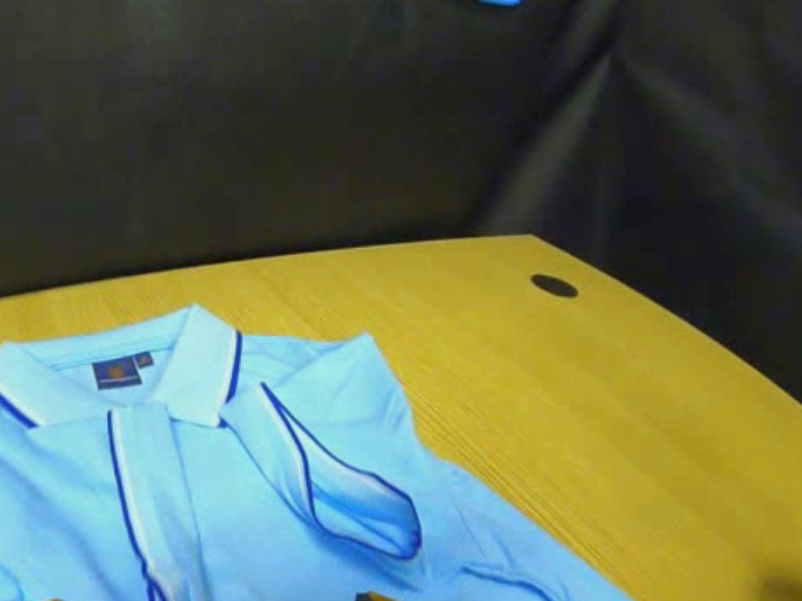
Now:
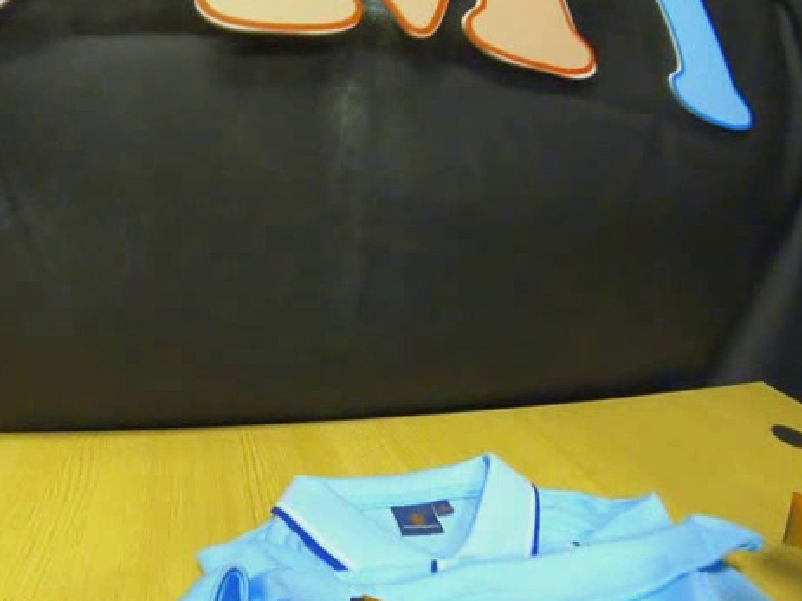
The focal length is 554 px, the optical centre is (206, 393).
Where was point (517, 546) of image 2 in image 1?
[211, 391]
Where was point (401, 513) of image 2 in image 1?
[100, 368]
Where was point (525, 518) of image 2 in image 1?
[224, 364]
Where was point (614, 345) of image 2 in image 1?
[346, 200]
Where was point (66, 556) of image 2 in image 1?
out of view
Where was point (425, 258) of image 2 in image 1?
[117, 129]
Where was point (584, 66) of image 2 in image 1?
out of view
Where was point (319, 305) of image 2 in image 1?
[14, 185]
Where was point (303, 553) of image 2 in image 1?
out of view
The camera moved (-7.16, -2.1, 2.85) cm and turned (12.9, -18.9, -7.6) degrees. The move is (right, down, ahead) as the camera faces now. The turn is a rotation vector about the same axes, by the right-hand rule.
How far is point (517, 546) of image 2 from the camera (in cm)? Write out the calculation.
In image 1: (211, 391)
Lens distortion: too large to triangulate
Estimated depth ≈ 25.7 cm
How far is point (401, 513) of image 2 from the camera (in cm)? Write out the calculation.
In image 1: (100, 368)
Lens distortion: too large to triangulate
Estimated depth ≈ 30.9 cm
